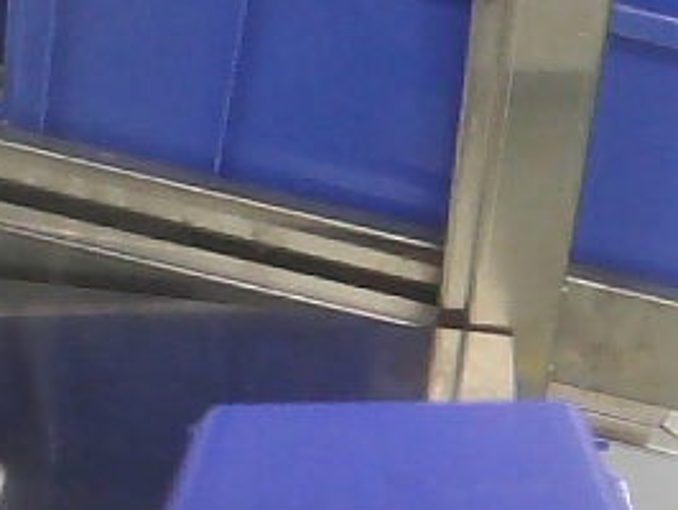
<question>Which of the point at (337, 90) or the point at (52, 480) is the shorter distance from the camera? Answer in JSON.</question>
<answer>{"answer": "point at (52, 480)"}</answer>
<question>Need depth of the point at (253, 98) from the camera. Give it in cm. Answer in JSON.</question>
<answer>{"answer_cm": 70.6}</answer>
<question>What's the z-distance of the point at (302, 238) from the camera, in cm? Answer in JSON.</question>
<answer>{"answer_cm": 70.1}</answer>
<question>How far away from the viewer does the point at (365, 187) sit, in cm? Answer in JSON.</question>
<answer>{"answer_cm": 71.9}</answer>
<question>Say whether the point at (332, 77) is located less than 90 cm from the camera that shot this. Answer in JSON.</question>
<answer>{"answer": true}</answer>
